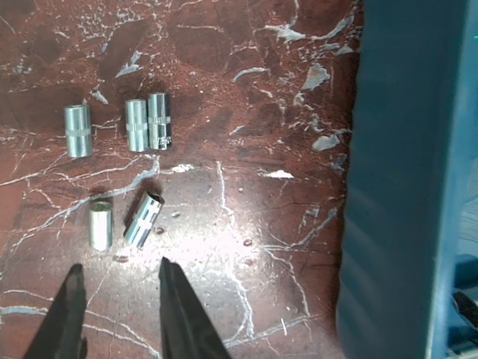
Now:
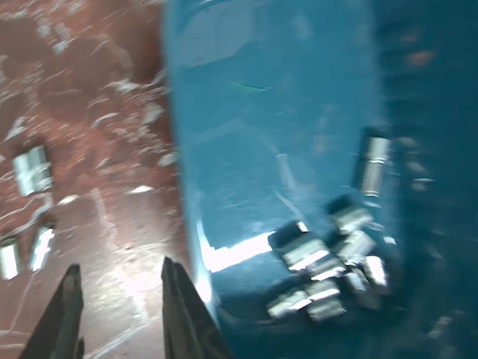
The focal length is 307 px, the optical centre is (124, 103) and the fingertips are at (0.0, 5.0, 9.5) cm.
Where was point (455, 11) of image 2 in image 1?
out of view
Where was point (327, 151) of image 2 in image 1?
out of view
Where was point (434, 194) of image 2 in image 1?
out of view
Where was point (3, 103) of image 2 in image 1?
[119, 29]
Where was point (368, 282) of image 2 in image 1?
out of view
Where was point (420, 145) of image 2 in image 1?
out of view
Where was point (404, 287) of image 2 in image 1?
out of view
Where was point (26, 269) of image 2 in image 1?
[118, 242]
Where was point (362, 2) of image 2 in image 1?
out of view
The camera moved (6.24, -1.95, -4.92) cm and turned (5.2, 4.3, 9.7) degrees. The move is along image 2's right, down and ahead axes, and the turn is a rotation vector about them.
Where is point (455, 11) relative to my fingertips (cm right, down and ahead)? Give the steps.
Same point in image 1: out of view, so can't triangulate
Depth ≈ 16.1 cm
Right of the camera ≈ 17.5 cm
Down from the camera ≈ -4.5 cm
Offset = (right, down, depth) − fingertips = (17.5, -4.5, 16.1) − (0.0, 5.0, 9.5) = (17.5, -9.5, 6.6) cm
Is that point where the fingertips would close? no
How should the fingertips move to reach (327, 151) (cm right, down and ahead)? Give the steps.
Same point in image 1: out of view, so can't triangulate
Depth ≈ 21.1 cm
Right of the camera ≈ 14.0 cm
Down from the camera ≈ 3.1 cm
Offset = (right, down, depth) − fingertips = (14.0, 3.1, 21.1) − (0.0, 5.0, 9.5) = (14.0, -1.9, 11.6) cm
Is that point where the fingertips would close? no
